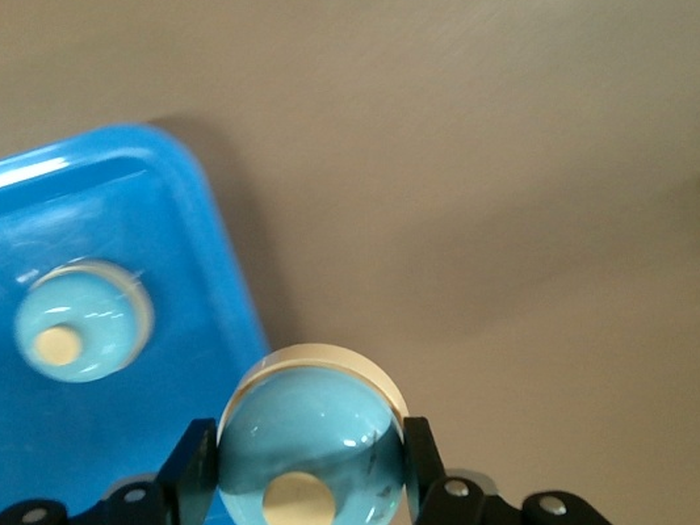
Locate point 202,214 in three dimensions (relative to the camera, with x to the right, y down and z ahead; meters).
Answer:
(-0.069, -0.023, 0.239)

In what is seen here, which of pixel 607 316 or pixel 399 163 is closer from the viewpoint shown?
pixel 399 163

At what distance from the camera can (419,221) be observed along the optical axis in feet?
0.935

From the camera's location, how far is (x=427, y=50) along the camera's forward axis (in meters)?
0.262

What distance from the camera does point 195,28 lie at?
0.251 meters

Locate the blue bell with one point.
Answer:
[309,465]

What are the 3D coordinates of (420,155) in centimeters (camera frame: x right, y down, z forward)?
(3.8, -5.8, 27.6)

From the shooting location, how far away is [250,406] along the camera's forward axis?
6.01 inches

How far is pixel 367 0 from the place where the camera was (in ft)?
0.832

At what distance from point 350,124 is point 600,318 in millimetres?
190

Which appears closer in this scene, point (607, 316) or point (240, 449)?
point (240, 449)

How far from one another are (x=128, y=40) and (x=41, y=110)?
5.8 cm

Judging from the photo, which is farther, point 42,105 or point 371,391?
point 42,105

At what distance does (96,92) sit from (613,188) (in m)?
0.285

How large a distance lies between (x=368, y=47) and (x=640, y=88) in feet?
0.492

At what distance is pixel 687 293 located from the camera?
0.308 meters

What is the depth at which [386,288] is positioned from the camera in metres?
0.294

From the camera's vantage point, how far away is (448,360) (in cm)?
30.8
